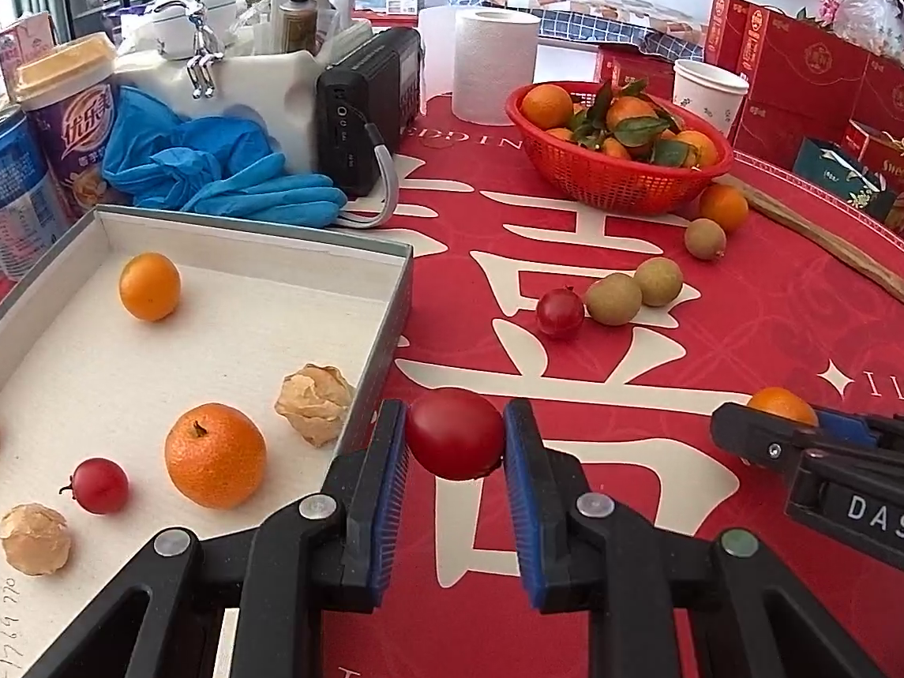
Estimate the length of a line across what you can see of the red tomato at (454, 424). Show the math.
True span ≈ 2.2 cm
Endpoints: (454, 388), (454, 480)
Span in pixels = 480 − 388 = 92 px
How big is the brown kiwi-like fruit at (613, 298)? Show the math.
True span ≈ 2.5 cm
Endpoints: (603, 277), (625, 323)
Span in pixels = √((625 − 603)² + (323 − 277)²) = 51 px
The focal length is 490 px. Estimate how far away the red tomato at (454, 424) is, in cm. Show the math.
Distance = focal length × true span / span in pixels = 490 × 2.2 / 92 = 11.7 cm
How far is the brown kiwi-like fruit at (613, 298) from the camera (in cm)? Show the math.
Distance = focal length × true span / span in pixels = 490 × 2.5 / 51 = 24.0 cm
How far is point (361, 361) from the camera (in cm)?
21.0
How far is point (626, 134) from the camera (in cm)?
28.6
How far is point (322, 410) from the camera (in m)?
0.16
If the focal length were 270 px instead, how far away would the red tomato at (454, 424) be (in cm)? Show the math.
Distance = focal length × true span / span in pixels = 270 × 2.2 / 92 = 6.5 cm
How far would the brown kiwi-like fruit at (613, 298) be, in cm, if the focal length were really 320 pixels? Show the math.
Distance = focal length × true span / span in pixels = 320 × 2.5 / 51 = 15.7 cm
